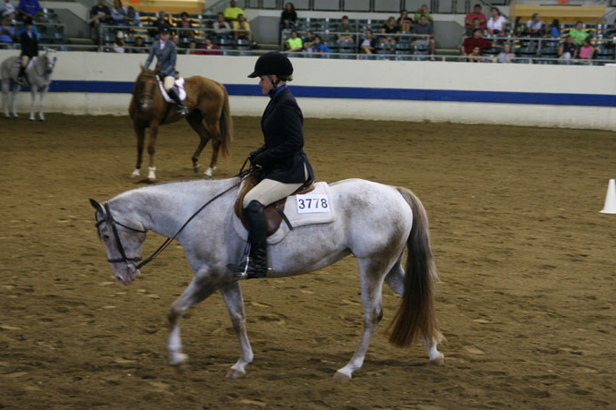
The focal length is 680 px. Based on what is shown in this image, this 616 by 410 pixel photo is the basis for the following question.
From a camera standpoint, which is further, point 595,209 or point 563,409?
point 595,209

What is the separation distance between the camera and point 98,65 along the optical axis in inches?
843

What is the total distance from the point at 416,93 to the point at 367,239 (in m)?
17.9

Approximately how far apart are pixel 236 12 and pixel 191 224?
21.7 meters

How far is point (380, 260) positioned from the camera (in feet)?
17.4

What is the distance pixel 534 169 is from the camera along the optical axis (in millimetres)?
14704

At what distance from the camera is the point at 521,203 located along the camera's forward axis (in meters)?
11.5

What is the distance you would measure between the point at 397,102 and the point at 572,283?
15.4m

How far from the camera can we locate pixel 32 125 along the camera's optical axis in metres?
18.9

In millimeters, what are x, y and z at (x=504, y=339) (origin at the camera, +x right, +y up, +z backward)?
(1727, -1185, -6026)

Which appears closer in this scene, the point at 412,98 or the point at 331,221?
the point at 331,221

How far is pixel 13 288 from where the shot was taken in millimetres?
6881

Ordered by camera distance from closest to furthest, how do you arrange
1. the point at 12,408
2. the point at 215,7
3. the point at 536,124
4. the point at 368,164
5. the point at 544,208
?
the point at 12,408 < the point at 544,208 < the point at 368,164 < the point at 536,124 < the point at 215,7

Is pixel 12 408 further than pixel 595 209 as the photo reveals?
No

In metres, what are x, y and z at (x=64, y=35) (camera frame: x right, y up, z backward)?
(-8.21, 5.71, -22.68)

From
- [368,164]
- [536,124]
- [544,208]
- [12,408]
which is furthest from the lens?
[536,124]

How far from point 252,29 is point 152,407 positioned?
906 inches

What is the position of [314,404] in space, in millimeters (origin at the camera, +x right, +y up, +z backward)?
(46, -1390, -4751)

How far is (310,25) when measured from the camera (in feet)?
80.7

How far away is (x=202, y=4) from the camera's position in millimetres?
29227

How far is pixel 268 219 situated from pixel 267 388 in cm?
126

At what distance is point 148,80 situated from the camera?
12631mm

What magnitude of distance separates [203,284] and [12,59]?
17595 millimetres
